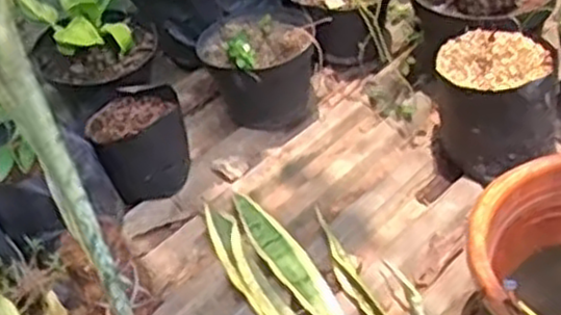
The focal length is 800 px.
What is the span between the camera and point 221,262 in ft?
3.322

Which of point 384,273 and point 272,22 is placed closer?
point 384,273

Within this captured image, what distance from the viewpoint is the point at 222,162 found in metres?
1.160

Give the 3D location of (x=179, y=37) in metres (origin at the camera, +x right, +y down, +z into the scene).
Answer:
(-0.157, -0.187, 1.289)

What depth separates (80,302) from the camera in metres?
0.912

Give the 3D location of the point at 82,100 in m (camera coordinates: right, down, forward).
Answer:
(-0.276, -0.080, 1.162)

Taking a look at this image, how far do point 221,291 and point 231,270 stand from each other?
1.17 inches

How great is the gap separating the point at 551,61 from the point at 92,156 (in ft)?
1.952

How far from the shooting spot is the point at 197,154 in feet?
4.045

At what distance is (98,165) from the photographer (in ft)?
3.389

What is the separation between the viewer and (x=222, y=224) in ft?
3.463

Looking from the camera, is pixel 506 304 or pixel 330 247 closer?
pixel 506 304

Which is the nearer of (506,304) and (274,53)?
(506,304)

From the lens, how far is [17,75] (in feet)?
1.397

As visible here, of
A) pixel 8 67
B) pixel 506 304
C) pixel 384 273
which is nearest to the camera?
pixel 8 67

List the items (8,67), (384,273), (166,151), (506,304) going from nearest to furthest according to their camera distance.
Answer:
(8,67), (506,304), (384,273), (166,151)

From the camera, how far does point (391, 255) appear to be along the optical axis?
100.7 cm

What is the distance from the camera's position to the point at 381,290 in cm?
96.5

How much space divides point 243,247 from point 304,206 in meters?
0.110

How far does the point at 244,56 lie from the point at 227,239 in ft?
0.834

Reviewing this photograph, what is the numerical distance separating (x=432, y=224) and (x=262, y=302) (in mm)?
246

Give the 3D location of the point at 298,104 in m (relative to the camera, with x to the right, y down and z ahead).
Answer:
(0.027, -0.079, 1.205)

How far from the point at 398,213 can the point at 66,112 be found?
48.8 cm
